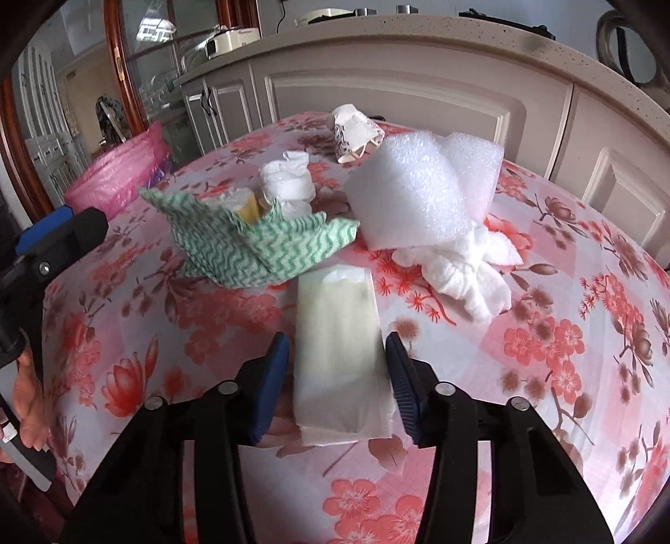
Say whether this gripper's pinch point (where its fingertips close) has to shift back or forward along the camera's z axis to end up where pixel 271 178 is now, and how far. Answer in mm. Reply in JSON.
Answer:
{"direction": "forward", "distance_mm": 47}

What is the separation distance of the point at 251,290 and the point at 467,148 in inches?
7.49

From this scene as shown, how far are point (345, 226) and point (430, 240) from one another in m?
0.043

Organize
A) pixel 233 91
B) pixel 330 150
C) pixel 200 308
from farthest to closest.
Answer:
pixel 233 91
pixel 330 150
pixel 200 308

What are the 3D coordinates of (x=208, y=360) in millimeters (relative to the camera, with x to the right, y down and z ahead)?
(-77, 50, 136)

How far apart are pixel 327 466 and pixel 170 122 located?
169.2 cm

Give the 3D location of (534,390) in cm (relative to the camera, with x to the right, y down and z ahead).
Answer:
(11.2, 6.4, 10.4)

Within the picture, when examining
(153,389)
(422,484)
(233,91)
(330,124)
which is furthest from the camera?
(233,91)

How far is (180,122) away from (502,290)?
5.595ft

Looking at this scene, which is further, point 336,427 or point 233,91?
point 233,91

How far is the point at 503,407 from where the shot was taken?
66 mm

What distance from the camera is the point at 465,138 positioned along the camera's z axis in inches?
6.86

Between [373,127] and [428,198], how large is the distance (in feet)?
0.712

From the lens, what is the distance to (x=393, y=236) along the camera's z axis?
0.128m

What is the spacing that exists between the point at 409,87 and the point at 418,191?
367mm

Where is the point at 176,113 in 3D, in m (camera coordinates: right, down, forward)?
(-0.940, -0.958, 1.072)

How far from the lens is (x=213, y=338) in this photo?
145 millimetres

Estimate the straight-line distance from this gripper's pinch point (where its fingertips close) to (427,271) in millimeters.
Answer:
65

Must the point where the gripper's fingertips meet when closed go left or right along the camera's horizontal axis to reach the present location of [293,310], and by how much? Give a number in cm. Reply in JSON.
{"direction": "left", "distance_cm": 2.7}

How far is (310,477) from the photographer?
0.306ft

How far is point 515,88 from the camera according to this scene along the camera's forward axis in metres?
0.213

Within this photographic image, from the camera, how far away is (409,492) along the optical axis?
84 mm

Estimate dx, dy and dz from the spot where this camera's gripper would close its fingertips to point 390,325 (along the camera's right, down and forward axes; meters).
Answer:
(0.029, -0.009, 0.013)

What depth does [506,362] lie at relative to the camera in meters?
0.118

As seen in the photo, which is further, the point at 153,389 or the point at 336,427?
the point at 153,389

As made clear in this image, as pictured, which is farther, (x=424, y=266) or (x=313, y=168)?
(x=313, y=168)

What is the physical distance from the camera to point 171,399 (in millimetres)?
119
